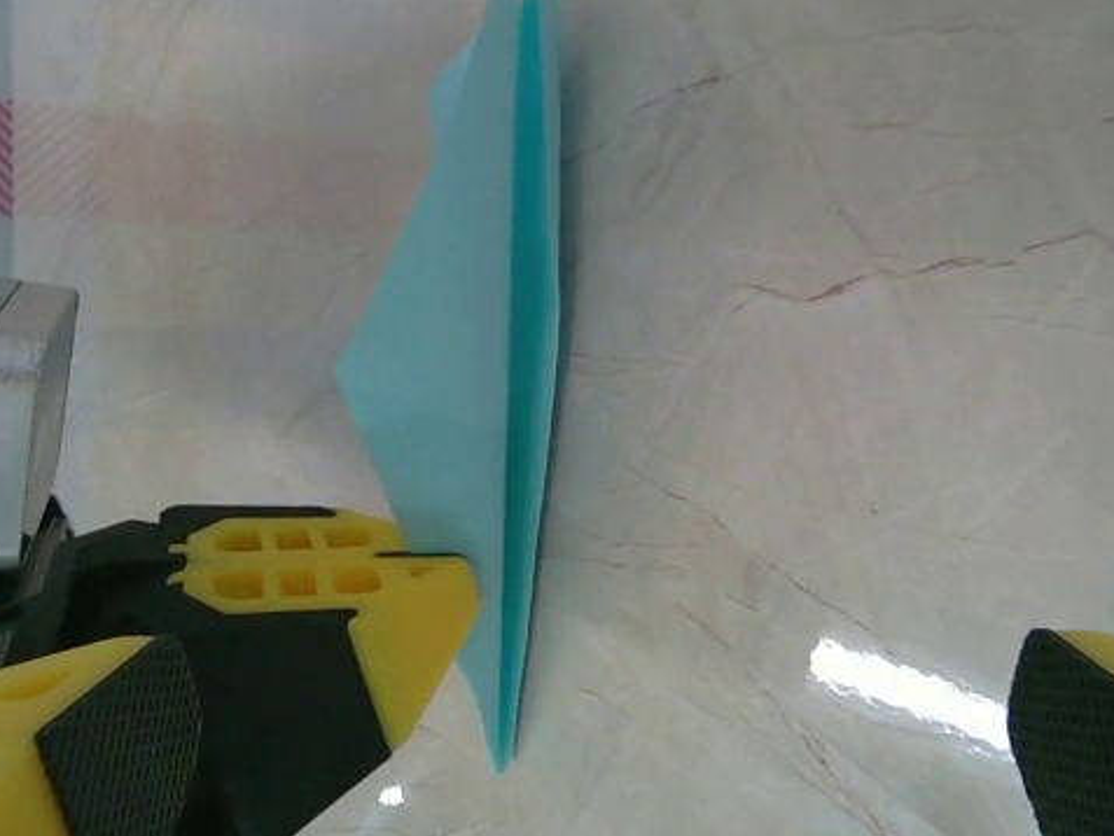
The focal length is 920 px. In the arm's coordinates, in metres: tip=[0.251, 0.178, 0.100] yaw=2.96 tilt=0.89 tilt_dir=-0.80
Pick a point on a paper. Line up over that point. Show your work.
Paper: at (449, 360)
Going straight down, the gripper lands at: (979, 537)
Error right in the image ≈ -0.105 m
Error up in the image ≈ 0.031 m
Image right, in the arm's axes = (cos(yaw), sin(yaw)) = (cos(2.96), sin(2.96)) = (-0.984, 0.181)
Image up, in the arm's axes = (-sin(yaw), cos(yaw)) = (-0.181, -0.984)
Move = error right × image right + error up × image up = -0.105 × (-0.984, 0.181) + 0.031 × (-0.181, -0.984) = (0.098, -0.050) m
New position = tip + move = (0.251, 0.178) + (0.098, -0.050) = (0.349, 0.128) m
Distance to move = √(0.098² + (-0.050)²) = 0.110 m
Lined up already (within 0.02 m)? 0.110 ≥ 0.02, so no
